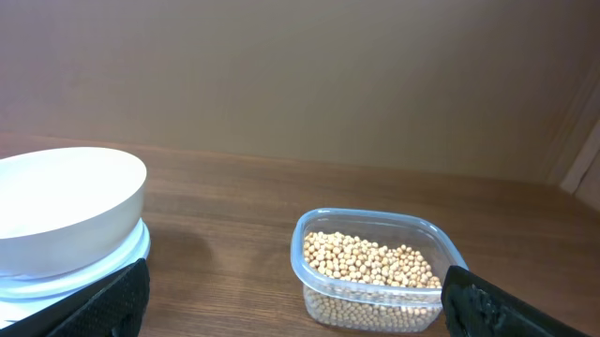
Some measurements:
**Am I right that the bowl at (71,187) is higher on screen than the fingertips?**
Yes

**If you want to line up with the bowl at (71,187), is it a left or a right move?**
Left

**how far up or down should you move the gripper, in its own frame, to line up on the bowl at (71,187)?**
3.9 inches down

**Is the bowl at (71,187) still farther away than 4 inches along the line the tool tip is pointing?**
Yes

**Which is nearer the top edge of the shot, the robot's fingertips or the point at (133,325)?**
The robot's fingertips

